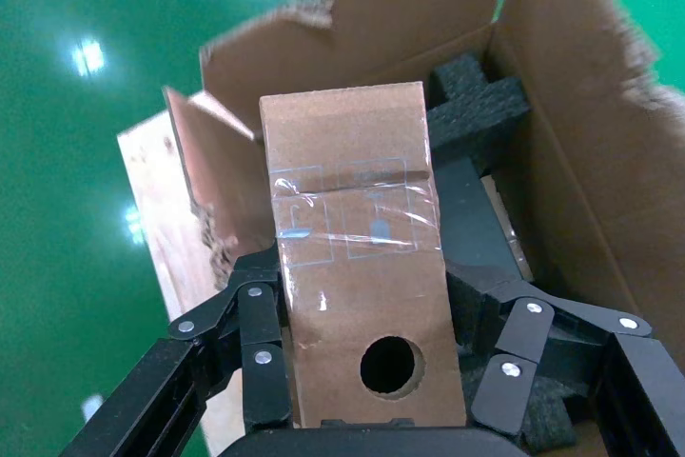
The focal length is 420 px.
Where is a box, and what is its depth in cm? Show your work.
Position in the image: (347, 152)
Edges: (282, 271), (441, 251)
Apparent size = √((441 − 282)² + (271 − 251)²) = 160 px
True size ≈ 5.1 cm
Distance = focal length × true size / apparent size = 420 × 5.1 / 160 = 13.4 cm
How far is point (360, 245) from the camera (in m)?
0.13
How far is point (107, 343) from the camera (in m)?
0.51
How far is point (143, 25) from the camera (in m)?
0.53
